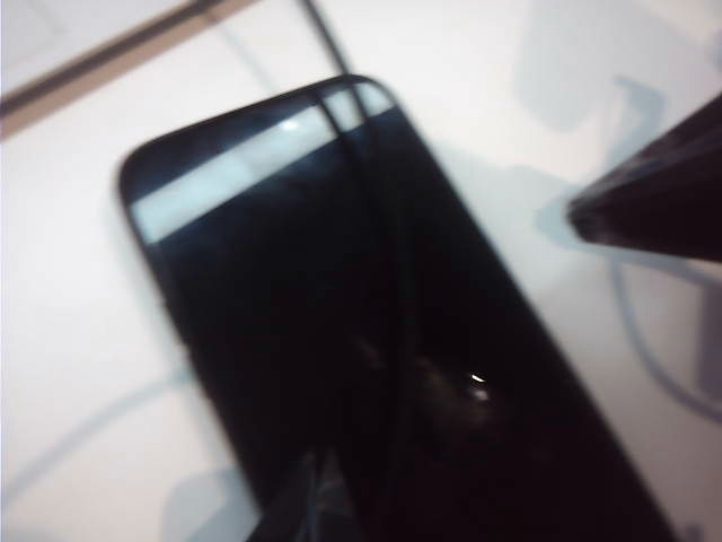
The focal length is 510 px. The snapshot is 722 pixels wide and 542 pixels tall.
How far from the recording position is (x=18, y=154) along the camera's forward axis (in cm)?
13.6

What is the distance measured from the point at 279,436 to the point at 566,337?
0.084m

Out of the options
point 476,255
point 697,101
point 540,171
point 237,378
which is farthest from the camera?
point 697,101

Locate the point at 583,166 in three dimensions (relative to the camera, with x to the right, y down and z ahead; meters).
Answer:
(0.070, -0.035, 0.169)

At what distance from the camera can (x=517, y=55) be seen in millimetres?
181

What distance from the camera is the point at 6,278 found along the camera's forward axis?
12.5cm

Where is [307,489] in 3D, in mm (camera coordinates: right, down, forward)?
(-11, 36, 86)

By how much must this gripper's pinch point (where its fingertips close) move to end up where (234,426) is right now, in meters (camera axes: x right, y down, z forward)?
(-0.021, -0.004, 0.018)

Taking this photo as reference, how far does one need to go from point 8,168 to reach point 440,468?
133 millimetres

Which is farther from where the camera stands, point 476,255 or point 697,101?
point 697,101

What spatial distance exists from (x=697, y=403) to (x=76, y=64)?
7.98 inches

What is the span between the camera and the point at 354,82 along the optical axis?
0.157 metres

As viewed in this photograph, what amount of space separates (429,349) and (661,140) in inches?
2.77

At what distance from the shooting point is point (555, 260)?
0.154 meters

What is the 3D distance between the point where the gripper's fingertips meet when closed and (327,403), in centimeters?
2.4

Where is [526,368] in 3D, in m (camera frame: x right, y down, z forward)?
(0.040, 0.025, 0.131)

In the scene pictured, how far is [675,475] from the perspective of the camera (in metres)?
0.138

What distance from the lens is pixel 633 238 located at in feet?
0.398

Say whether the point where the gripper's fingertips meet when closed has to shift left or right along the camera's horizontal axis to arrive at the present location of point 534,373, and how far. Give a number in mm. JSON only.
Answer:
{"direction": "right", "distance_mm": 51}

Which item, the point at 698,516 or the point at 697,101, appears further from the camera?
the point at 697,101

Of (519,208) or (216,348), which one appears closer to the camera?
(216,348)

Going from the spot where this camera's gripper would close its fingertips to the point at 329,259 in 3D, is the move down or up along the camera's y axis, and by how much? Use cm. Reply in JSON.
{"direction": "up", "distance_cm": 4.1}

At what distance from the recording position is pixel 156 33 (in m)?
0.157

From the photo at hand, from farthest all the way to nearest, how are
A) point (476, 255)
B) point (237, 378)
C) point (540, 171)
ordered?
point (540, 171), point (476, 255), point (237, 378)

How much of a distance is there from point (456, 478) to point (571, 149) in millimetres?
113

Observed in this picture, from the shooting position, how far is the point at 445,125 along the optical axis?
16.4 centimetres

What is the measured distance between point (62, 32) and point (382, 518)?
155 mm
